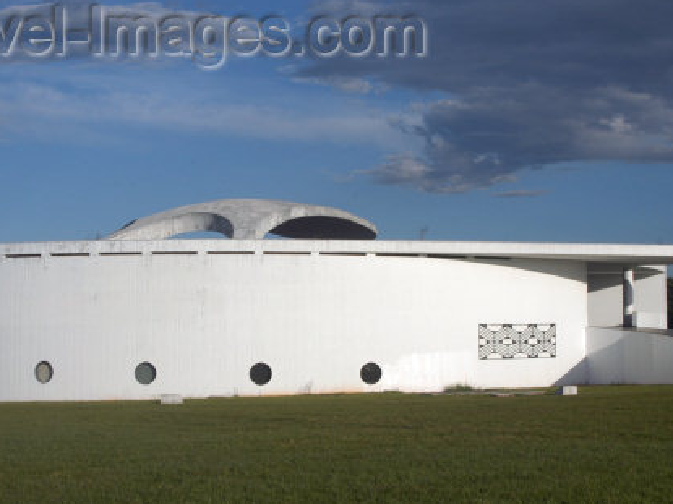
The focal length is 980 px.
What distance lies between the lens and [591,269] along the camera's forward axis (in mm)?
41757

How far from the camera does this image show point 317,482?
10.9 meters

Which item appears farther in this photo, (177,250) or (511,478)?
(177,250)

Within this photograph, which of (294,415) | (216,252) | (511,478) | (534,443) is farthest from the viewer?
(216,252)

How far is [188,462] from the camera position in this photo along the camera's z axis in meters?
13.0

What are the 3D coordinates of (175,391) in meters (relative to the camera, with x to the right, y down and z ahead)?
(-5.33, 4.64, 32.97)

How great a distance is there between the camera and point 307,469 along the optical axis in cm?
1197

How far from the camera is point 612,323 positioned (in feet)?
138

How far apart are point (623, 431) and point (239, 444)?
592 centimetres

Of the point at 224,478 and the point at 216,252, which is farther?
the point at 216,252

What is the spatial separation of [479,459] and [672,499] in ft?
11.9

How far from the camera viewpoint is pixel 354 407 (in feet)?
80.4

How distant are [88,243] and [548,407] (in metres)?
18.2

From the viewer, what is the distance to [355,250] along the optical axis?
3403cm

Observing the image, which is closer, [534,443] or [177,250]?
[534,443]

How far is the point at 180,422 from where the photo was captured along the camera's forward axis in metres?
20.4

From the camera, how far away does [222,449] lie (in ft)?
47.5

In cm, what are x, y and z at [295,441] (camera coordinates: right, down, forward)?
(-63, 296, 1542)

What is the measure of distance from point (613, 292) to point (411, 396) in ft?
50.7

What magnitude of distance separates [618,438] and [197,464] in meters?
6.03

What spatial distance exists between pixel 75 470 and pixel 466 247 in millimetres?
23871

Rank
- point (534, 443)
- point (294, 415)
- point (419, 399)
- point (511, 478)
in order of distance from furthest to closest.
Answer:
1. point (419, 399)
2. point (294, 415)
3. point (534, 443)
4. point (511, 478)

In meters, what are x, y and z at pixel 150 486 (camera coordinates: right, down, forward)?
(-2.06, 2.60, 10.97)
